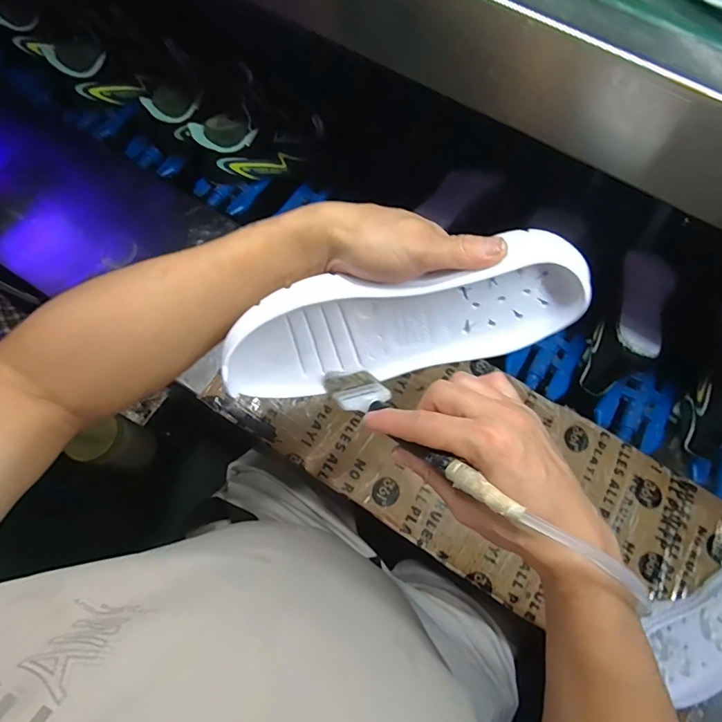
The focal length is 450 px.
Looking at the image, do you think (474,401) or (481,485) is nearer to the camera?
(481,485)

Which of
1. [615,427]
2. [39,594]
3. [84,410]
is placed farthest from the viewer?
[615,427]

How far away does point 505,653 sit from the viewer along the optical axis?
58.9cm

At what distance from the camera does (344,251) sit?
0.308m

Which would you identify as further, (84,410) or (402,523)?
(402,523)

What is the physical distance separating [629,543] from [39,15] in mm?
1166

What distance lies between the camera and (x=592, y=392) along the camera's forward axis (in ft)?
2.044

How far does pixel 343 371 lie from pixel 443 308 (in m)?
0.096

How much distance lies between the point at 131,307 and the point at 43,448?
0.110 meters

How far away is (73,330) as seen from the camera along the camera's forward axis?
297mm

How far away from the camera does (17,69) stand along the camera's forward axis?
77.4 cm

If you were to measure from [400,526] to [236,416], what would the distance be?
245 millimetres

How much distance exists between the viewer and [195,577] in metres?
0.260

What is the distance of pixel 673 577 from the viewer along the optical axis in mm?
536

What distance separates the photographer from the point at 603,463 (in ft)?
1.882

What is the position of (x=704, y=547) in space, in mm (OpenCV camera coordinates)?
(421, 229, 553)

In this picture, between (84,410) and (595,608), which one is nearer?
(595,608)

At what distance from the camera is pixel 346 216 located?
0.304 m

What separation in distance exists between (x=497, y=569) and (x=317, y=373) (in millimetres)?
342

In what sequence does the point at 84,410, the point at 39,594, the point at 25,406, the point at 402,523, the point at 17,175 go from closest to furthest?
the point at 39,594, the point at 25,406, the point at 84,410, the point at 402,523, the point at 17,175

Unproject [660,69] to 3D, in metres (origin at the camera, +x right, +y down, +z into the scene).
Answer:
(0.185, -0.180, 0.278)

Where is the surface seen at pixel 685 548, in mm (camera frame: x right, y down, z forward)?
(396, 228, 549)

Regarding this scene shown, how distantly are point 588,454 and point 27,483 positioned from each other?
0.584 metres
